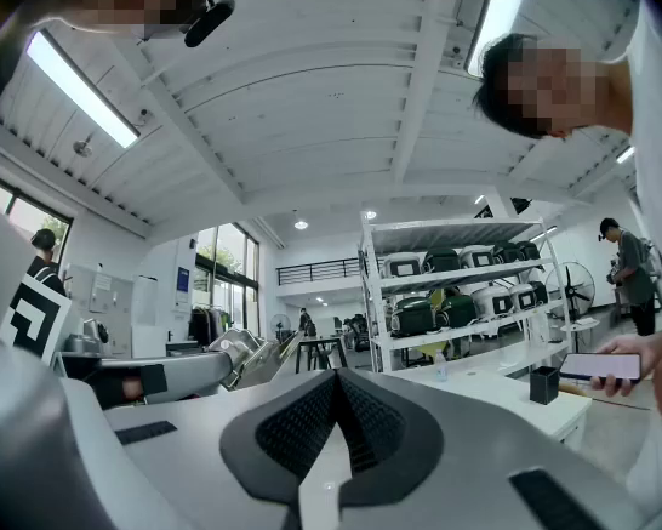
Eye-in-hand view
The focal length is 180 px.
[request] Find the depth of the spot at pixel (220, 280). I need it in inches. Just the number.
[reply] 176.7
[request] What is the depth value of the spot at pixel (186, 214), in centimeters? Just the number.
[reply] 222.1
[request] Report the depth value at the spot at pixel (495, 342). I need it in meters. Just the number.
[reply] 2.785
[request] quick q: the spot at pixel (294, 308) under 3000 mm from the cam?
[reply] Nope.
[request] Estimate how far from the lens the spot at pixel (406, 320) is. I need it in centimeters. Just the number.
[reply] 119.6
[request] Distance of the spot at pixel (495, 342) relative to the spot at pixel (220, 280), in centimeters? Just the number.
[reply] 669.6
